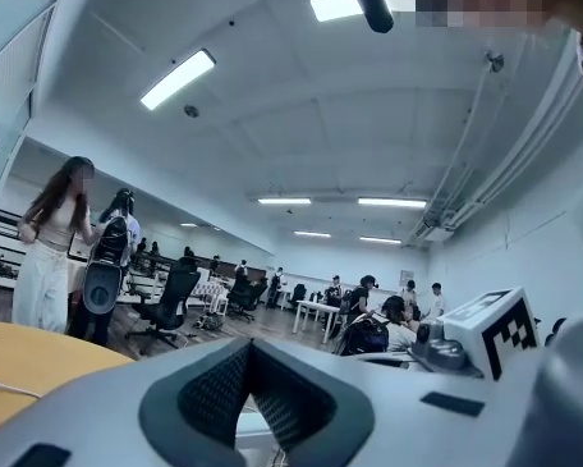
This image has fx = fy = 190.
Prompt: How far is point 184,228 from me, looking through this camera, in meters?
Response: Point 184,228 lies at roughly 5.02 m from the camera.

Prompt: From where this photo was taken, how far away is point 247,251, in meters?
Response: From the viewpoint of this photo, point 247,251 is 5.40 m away.

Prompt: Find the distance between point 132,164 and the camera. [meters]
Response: The range from the camera to point 132,164 is 2.59 m.

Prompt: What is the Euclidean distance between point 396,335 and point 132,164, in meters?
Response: Measured point to point, point 396,335 and point 132,164 are 4.28 m apart.

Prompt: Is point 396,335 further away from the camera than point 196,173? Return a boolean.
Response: False

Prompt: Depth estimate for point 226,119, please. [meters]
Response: The range from the camera to point 226,119 is 3.11 m.

